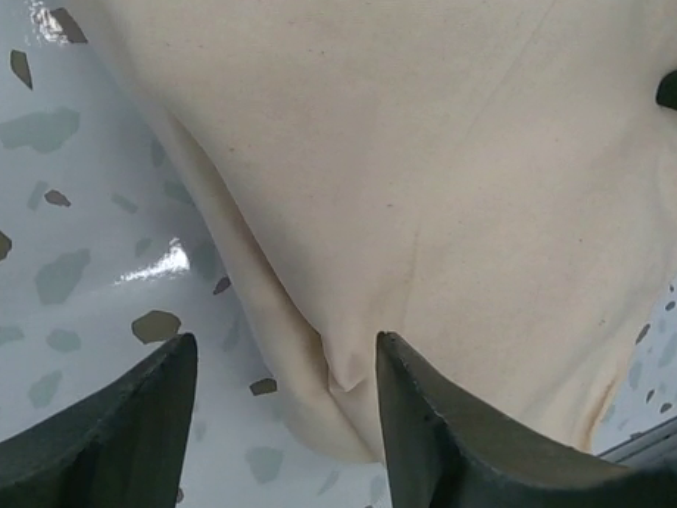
[request] Is pixel (426, 233) less than 20 in away from where the picture was taken?
[reply] Yes.
[request] farther from camera: pixel (180, 118) or pixel (640, 18)?
[reply] Pixel (640, 18) is deeper.
[request] What distance separates pixel (167, 435) from the camera? Round it.
[reply] Roughly 4 in from the viewpoint.
